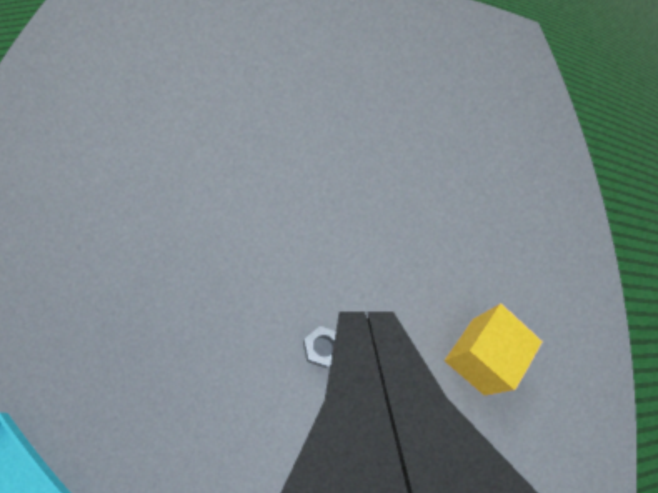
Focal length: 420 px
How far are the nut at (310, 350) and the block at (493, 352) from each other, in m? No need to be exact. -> Roughly 0.13 m.
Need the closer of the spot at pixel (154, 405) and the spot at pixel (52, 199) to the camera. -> The closer one is the spot at pixel (154, 405).
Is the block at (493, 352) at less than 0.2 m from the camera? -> nope
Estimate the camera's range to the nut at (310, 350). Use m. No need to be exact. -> Close to 0.29 m.
